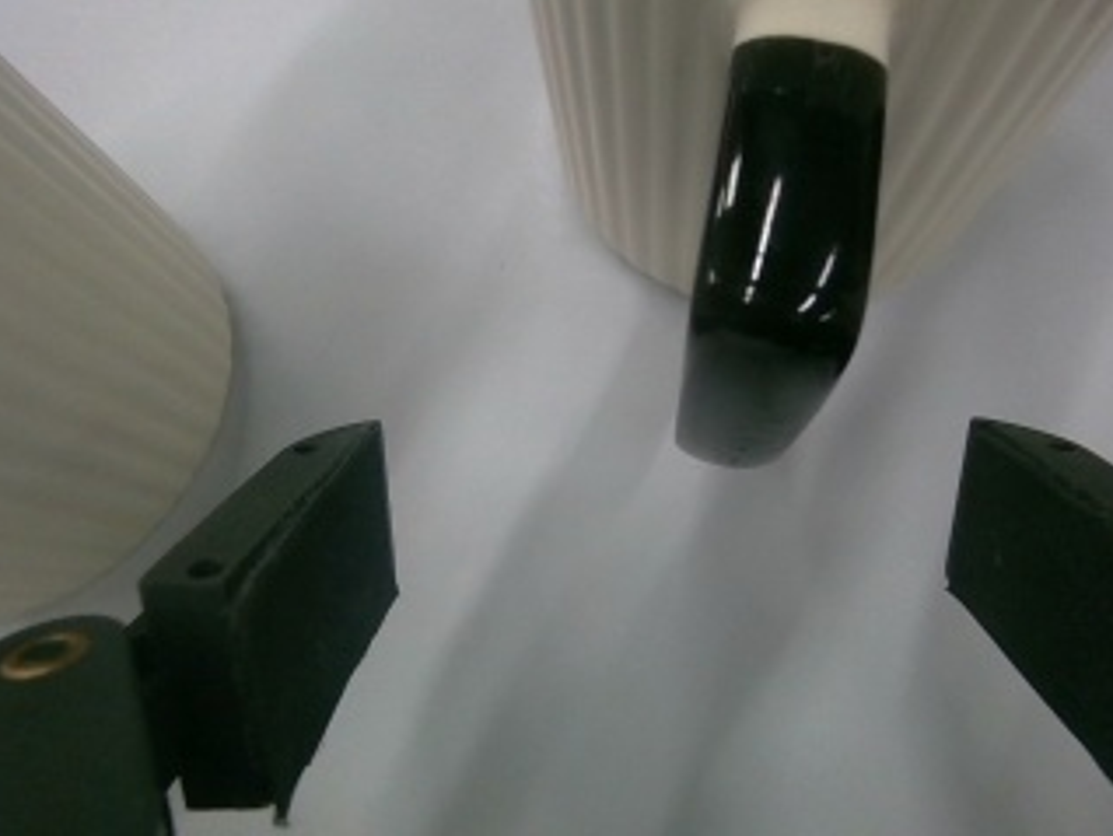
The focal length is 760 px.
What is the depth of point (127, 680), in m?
0.06
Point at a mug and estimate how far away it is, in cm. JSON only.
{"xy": [796, 131], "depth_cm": 6.4}
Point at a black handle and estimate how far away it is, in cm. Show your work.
Position in the image: (792, 211)
Edges: (705, 241), (871, 269)
Apparent span = sqrt((871 - 705)**2 + (269 - 241)**2) = 168 px
Real span ~ 1.4 cm
Distance = focal length * real span / apparent span = 760 * 1.4 / 168 = 6.3 cm
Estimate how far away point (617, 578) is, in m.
0.13
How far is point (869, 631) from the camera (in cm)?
13.0
